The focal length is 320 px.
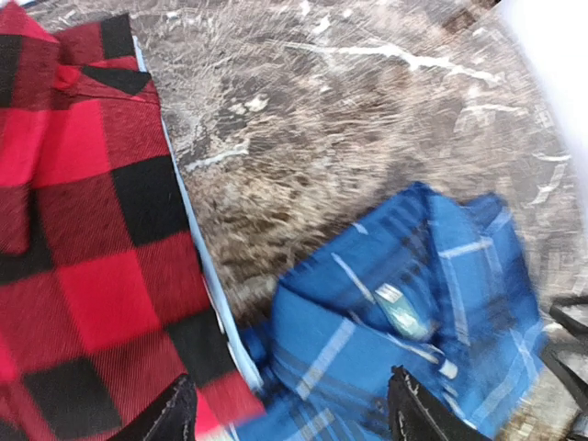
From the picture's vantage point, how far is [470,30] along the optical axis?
0.308m

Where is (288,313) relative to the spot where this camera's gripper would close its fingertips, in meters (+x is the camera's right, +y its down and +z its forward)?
(-0.001, -0.006, 0.067)

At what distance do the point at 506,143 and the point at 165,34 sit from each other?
356 mm

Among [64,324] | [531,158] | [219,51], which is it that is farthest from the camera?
[531,158]

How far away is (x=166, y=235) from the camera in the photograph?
13.5 centimetres

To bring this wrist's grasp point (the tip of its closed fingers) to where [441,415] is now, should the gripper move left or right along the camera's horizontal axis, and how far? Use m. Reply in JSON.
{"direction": "right", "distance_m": 0.036}

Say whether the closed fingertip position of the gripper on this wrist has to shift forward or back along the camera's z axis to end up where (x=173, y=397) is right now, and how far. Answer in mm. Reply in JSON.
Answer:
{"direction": "back", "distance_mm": 18}

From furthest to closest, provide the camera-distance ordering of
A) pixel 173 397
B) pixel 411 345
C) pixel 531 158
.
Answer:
pixel 531 158 → pixel 411 345 → pixel 173 397

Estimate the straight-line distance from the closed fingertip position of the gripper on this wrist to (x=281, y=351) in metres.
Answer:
0.068

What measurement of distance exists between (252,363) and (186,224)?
7.5cm

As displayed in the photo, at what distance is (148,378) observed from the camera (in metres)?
0.119

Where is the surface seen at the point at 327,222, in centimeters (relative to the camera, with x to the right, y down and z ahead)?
(2.8, 0.1, 21.4)

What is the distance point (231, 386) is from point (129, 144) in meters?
0.123

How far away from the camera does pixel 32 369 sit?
0.093 meters

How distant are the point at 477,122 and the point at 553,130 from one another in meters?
0.204

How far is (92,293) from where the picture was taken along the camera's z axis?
0.115 m

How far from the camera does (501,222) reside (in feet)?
0.710

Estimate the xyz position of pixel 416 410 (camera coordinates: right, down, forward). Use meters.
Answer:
(0.034, 0.049, 0.068)

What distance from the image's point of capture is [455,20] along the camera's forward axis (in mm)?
303

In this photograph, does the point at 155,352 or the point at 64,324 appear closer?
the point at 64,324

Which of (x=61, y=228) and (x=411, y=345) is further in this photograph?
(x=411, y=345)

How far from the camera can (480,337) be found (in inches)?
7.12

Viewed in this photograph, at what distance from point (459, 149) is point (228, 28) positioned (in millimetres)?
231

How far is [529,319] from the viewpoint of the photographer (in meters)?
0.221

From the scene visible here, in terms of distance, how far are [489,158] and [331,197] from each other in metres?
0.191

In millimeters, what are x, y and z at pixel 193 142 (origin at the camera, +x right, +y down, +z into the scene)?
(-61, -52, 198)

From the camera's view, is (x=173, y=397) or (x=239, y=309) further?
(x=239, y=309)
